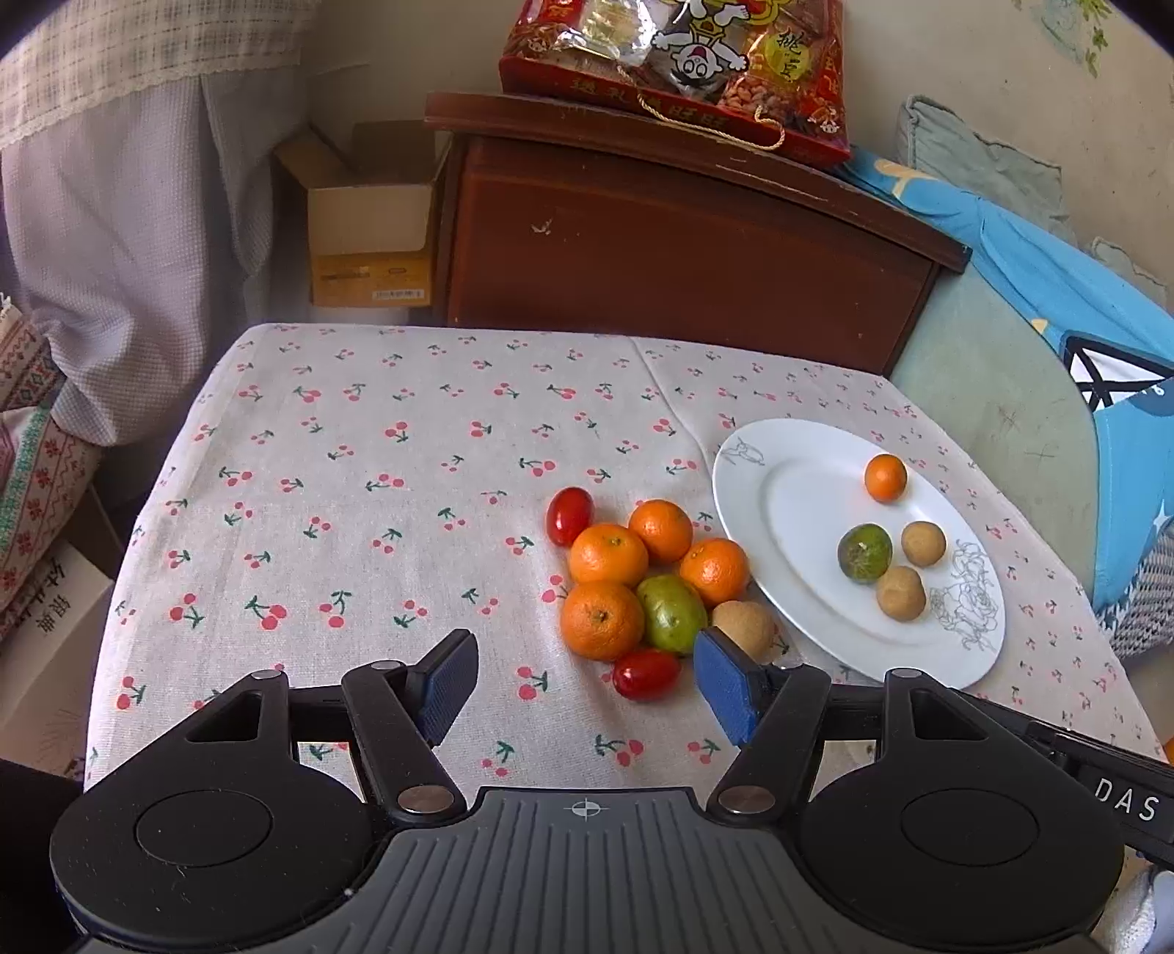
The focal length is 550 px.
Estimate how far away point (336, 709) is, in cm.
8.6
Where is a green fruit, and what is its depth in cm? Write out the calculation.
Position in the image: (674, 617)
Endpoints: (665, 574), (681, 654)
Apparent size = √((681 - 665)² + (654 - 574)²) = 82 px
True size ≈ 3.2 cm
Depth = focal length × true size / apparent size = 550 × 3.2 / 82 = 21.5 cm
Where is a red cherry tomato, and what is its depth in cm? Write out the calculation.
Position in the image: (572, 508)
Endpoints: (548, 535), (588, 493)
Apparent size = √((588 - 548)² + (535 - 493)²) = 58 px
True size ≈ 2.6 cm
Depth = focal length × true size / apparent size = 550 × 2.6 / 58 = 24.7 cm
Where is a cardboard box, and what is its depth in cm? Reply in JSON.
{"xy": [368, 200], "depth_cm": 42.4}
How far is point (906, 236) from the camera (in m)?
0.38
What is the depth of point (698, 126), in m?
0.46
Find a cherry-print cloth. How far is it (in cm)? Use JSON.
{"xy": [348, 501], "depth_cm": 23.2}
